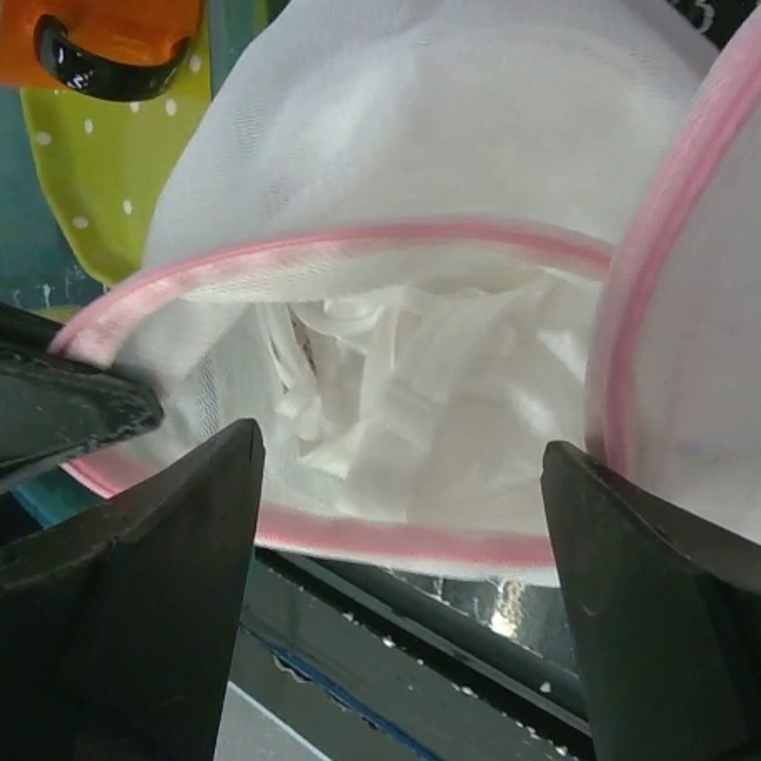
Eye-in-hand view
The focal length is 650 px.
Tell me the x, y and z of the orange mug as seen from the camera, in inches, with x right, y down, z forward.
(-4.3, -4.9, 9.3)
